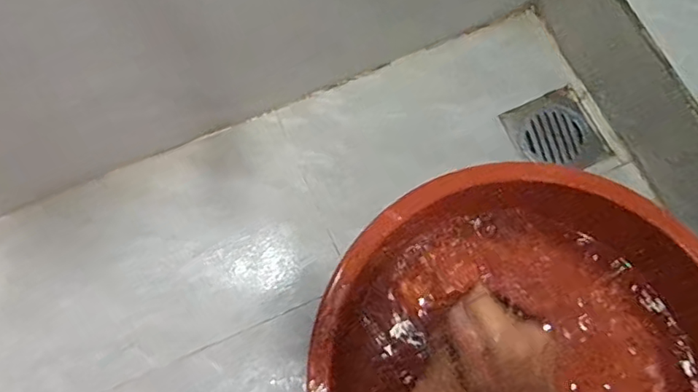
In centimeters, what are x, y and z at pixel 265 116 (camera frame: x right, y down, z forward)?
(-9.7, -9.3, 66.6)

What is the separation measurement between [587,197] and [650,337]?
153 mm

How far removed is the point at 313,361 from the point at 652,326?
1.082 feet

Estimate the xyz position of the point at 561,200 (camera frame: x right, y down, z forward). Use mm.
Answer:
(203, 5, 550)

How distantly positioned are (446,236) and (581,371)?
7.84 inches

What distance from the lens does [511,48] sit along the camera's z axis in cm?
70.9

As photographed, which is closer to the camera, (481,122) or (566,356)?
(566,356)

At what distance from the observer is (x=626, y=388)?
565mm

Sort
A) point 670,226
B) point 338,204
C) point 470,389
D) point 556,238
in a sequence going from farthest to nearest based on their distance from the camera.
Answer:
1. point 338,204
2. point 556,238
3. point 670,226
4. point 470,389

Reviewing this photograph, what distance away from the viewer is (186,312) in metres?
0.60

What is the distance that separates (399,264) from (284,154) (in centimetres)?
19.3

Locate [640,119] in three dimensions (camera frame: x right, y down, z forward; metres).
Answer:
(0.327, -0.085, 0.650)

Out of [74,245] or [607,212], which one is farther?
[74,245]

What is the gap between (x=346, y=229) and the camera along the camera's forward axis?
0.64 metres

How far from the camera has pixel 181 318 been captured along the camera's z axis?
1.969 feet

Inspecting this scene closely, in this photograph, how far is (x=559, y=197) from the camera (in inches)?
21.60

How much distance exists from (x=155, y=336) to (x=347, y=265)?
0.775 feet

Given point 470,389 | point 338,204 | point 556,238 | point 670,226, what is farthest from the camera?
point 338,204

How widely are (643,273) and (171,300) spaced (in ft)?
1.55

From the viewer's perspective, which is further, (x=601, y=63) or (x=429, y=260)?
(x=601, y=63)

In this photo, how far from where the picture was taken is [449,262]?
0.57 metres

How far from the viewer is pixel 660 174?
661 mm

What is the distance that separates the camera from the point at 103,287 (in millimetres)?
604
